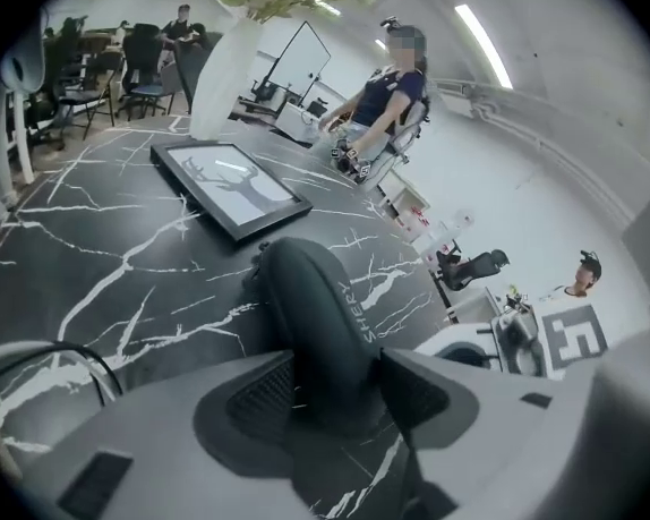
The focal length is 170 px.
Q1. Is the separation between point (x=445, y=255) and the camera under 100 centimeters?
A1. No.

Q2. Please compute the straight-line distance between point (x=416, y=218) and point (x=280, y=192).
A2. Around 296.4 centimeters.

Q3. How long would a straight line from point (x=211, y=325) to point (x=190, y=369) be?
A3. Around 3.3 centimeters.

